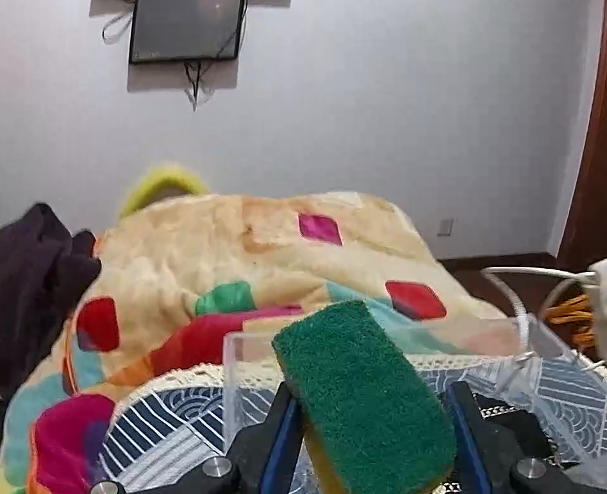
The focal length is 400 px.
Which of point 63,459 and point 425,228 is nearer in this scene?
point 63,459

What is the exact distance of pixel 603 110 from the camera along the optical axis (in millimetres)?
1615

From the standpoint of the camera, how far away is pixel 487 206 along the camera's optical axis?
188.3cm

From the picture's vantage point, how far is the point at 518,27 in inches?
59.62

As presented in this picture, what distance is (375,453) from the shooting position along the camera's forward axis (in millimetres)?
87

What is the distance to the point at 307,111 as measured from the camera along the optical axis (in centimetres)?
148.0

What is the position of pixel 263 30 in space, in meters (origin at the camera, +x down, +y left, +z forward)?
(-0.805, 0.179, 1.313)

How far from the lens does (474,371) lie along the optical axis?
0.333 m

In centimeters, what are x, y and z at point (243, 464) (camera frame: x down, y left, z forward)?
(4.8, 1.5, 7.8)

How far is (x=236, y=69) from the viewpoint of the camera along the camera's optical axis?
1.351 meters

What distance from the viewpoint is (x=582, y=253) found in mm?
1840

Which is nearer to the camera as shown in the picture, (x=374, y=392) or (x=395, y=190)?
(x=374, y=392)

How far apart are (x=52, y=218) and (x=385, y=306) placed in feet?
2.214

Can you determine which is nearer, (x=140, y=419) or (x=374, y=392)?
(x=374, y=392)

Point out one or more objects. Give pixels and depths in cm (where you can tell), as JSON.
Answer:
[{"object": "green-and-yellow sponge", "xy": [366, 415], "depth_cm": 9.3}, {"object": "clear plastic bin", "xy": [511, 386]}]

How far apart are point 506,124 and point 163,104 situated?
5.106ft

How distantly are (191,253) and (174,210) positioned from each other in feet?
0.468

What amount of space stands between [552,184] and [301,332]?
2363 mm
